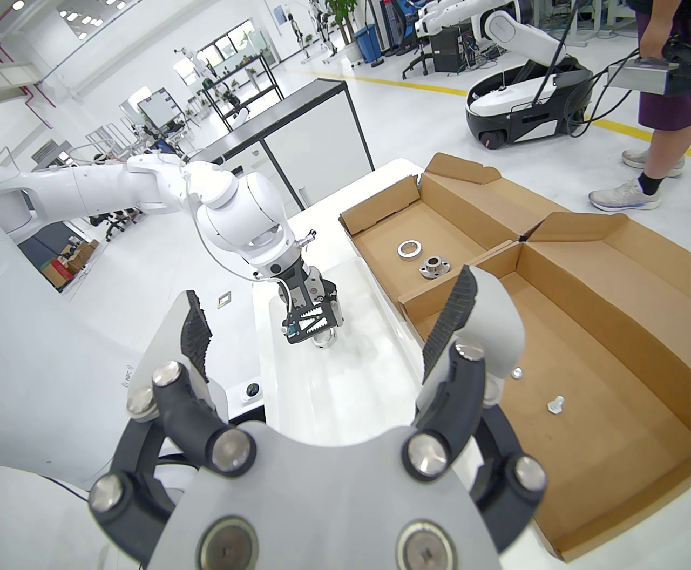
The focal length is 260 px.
For point (288, 351) and point (64, 85), which is farther from the camera?
Answer: point (64, 85)
For point (380, 142) and point (582, 527), which is farther from the camera?
Answer: point (380, 142)
For point (533, 190) and point (302, 345), which is farther from the camera?
Answer: point (533, 190)
In this picture, how far from the camera is point (79, 335)? Round it.
Answer: 38 centimeters
Point (79, 335) is how far from point (288, 351)? Round it.
Answer: 33 centimeters
